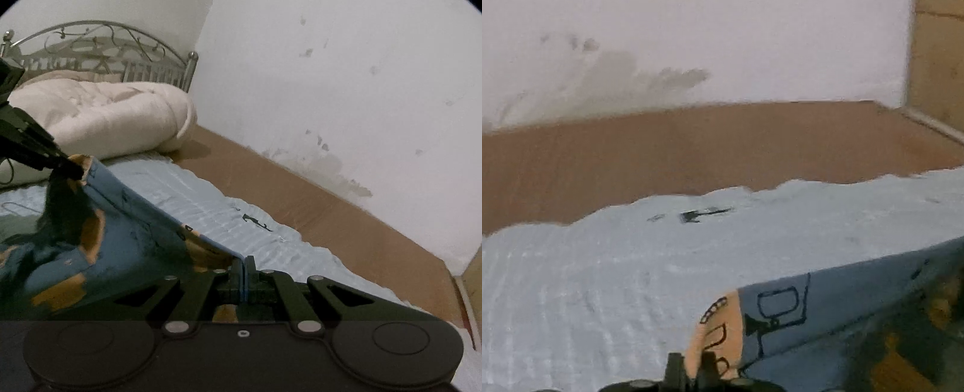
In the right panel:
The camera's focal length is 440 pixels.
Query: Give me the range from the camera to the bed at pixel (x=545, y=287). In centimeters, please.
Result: 40.0 cm
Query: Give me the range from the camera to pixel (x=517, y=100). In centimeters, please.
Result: 113.8 cm
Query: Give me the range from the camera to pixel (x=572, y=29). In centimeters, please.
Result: 110.7 cm
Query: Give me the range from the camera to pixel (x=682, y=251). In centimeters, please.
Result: 46.5 cm
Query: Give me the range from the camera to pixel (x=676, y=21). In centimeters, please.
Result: 118.2 cm
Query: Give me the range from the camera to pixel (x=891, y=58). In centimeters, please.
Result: 140.8 cm
